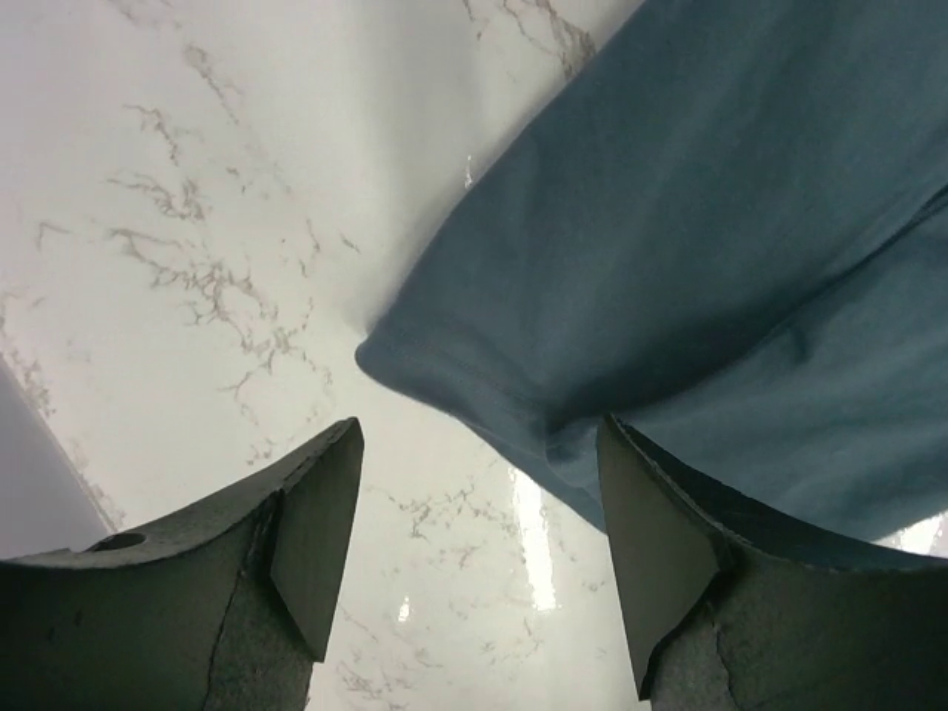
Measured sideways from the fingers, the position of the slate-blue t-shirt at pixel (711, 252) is 8.0 cm to the right.
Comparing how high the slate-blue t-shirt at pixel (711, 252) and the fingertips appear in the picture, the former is higher.
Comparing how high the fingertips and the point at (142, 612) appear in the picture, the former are higher.
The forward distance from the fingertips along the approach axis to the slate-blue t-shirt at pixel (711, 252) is 7.2 cm.
